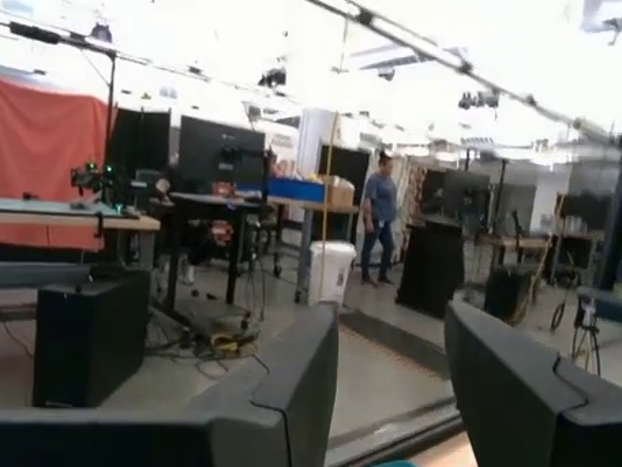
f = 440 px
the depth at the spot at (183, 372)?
271.3 cm
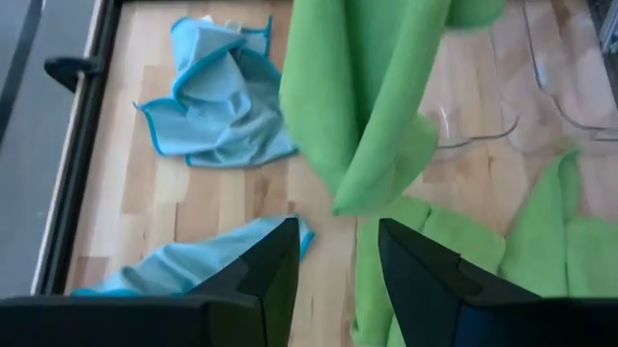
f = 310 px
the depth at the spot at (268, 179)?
41.2 cm
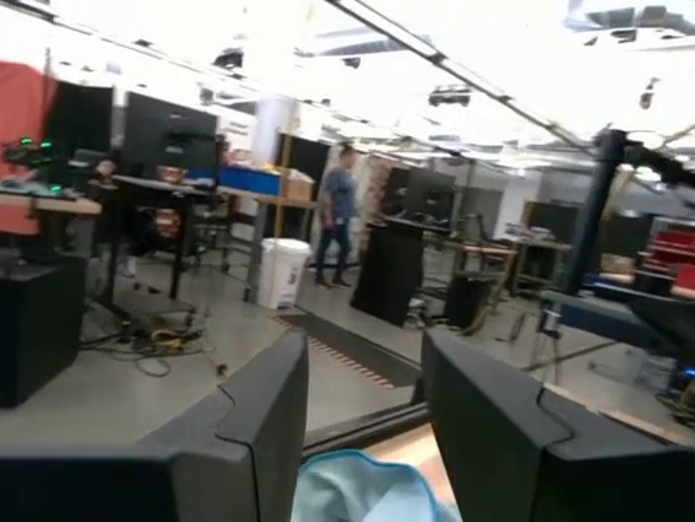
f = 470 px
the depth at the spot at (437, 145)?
558.3 cm
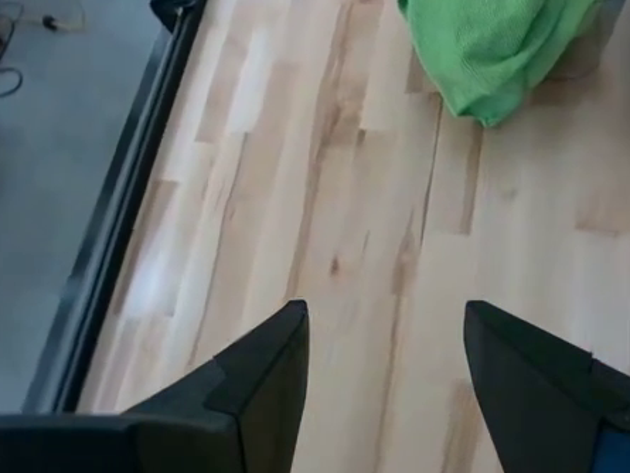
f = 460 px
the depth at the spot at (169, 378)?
49.4 cm
